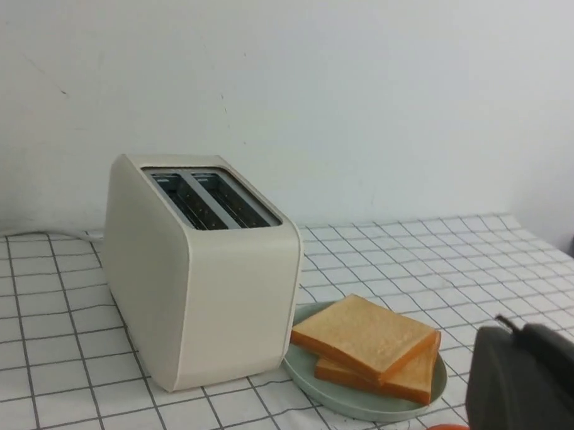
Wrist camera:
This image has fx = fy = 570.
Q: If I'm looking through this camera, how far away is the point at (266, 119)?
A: It's about 825 millimeters away.
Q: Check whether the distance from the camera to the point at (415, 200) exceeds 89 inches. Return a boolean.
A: false
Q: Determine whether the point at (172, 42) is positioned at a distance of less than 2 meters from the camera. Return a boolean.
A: true
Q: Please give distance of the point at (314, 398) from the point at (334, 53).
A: I'd say 498 millimeters.
